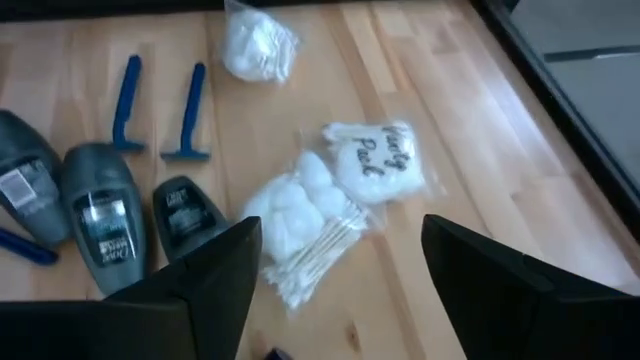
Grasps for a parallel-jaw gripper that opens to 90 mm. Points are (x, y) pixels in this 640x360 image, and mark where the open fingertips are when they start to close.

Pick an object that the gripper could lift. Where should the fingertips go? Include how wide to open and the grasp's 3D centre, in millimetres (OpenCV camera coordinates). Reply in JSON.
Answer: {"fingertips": [[291, 161], [373, 226]], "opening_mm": 90, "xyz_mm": [11, 12, 277]}

